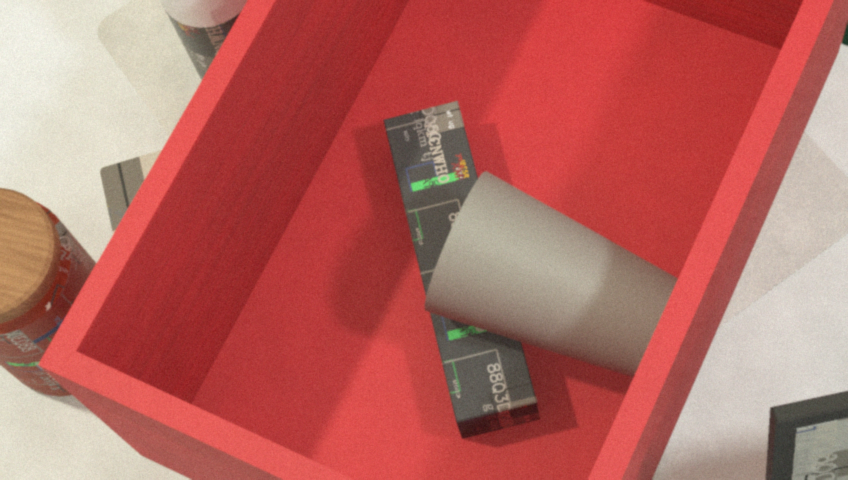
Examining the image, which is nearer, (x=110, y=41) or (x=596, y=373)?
(x=596, y=373)

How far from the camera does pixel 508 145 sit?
0.916 m

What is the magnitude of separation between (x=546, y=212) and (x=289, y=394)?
18.6 cm

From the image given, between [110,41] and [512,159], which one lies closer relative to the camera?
[512,159]

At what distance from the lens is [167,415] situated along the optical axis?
2.300 ft

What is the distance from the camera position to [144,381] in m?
0.804

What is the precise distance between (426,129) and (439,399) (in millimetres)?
151

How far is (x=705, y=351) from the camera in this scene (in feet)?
2.763

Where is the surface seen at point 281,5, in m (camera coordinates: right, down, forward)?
(-0.071, -0.116, 0.784)

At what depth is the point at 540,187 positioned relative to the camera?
904 mm

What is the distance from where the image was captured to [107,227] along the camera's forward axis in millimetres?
929

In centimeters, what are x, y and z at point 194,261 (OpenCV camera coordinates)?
(-11.7, 1.1, 80.5)

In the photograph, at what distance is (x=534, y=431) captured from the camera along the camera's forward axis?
0.851 m

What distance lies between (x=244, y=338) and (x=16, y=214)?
0.525ft

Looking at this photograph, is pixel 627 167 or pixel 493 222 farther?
pixel 627 167

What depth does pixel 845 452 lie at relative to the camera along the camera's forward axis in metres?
0.668

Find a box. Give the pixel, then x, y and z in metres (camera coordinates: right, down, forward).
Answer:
[431,211], at (0.004, -0.016, 0.867)

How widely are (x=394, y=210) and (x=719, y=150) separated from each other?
0.189 metres
